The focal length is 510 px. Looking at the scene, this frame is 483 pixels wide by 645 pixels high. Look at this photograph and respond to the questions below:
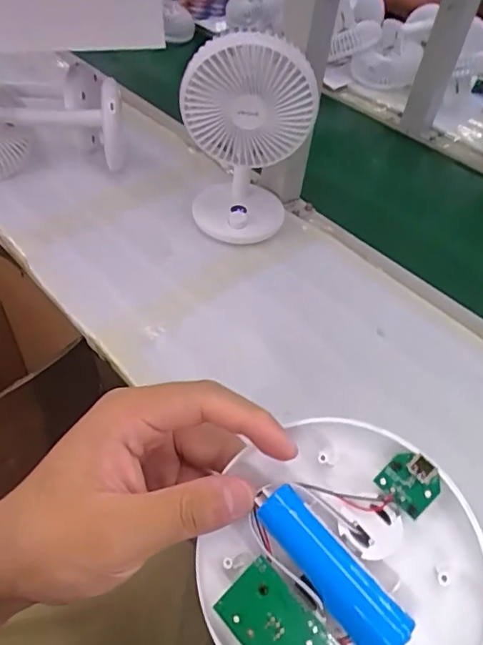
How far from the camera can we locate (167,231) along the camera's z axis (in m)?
0.60

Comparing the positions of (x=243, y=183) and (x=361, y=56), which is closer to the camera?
(x=243, y=183)

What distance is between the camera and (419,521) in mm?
192

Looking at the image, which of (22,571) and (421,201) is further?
(421,201)

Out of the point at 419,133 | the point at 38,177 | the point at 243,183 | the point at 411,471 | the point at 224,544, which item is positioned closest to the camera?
the point at 411,471

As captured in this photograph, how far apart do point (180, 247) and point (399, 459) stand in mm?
433

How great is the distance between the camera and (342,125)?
3.083 feet

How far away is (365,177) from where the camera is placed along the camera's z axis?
81.5 centimetres

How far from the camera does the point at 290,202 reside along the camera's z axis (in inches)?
25.98

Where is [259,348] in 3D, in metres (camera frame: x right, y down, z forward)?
(0.018, 0.027, 0.529)

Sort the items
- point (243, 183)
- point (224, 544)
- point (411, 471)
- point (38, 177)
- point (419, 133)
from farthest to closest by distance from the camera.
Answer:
point (419, 133)
point (38, 177)
point (243, 183)
point (224, 544)
point (411, 471)

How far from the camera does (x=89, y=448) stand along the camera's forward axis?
0.683ft

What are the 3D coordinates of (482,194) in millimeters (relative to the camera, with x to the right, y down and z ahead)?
(402, -212, 853)

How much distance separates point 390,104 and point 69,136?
0.51m

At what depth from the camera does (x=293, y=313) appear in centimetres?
51.9

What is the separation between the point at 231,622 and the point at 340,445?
79 mm

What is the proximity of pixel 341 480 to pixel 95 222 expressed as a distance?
506mm

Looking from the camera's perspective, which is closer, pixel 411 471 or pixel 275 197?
pixel 411 471

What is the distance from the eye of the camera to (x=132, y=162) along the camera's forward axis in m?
0.70

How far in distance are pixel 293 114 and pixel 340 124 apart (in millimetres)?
513

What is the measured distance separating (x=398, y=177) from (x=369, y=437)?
0.72 metres

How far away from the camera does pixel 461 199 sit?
855 mm

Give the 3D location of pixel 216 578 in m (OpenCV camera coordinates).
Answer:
(-0.010, 0.106, 0.212)
